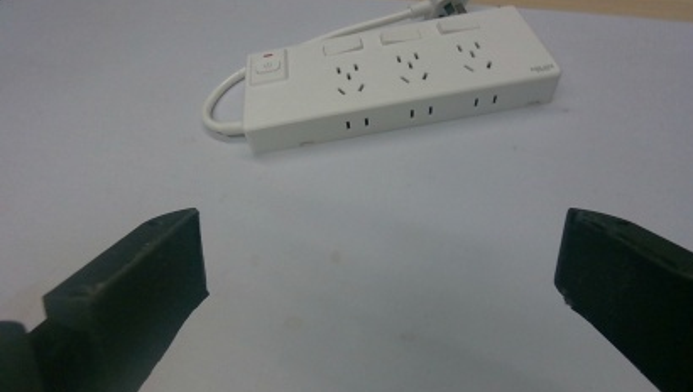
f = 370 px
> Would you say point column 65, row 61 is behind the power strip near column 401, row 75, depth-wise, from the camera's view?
Yes.
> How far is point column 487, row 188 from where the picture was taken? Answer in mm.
221
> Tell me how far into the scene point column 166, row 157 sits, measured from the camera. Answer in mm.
272
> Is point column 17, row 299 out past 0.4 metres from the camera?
No.
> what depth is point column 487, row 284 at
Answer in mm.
188
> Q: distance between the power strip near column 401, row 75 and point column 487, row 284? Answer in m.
0.148
